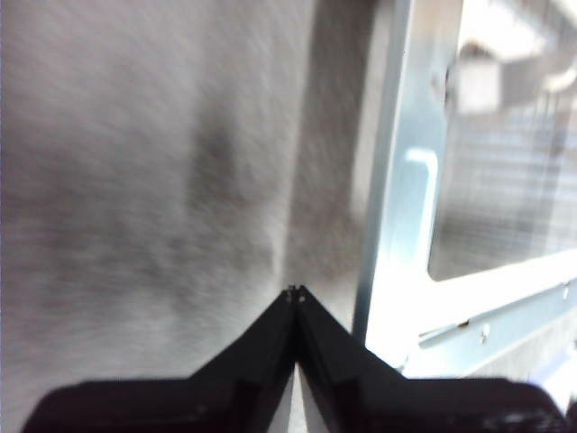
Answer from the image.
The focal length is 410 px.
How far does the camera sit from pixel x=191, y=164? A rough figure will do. 0.13 meters
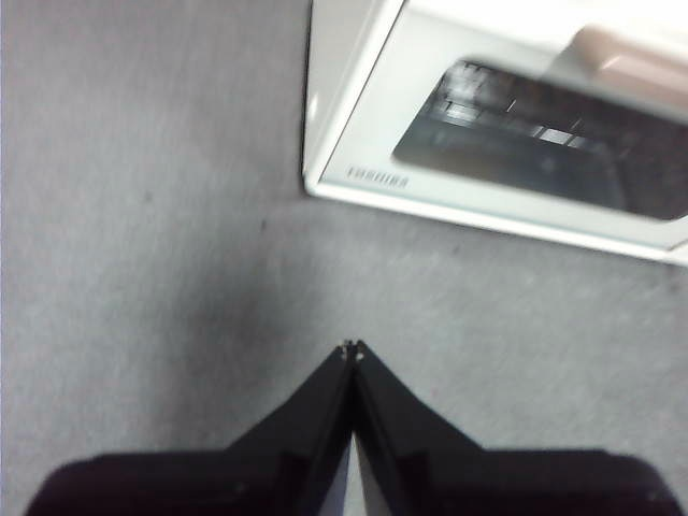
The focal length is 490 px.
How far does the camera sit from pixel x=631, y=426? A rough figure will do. 0.35 meters
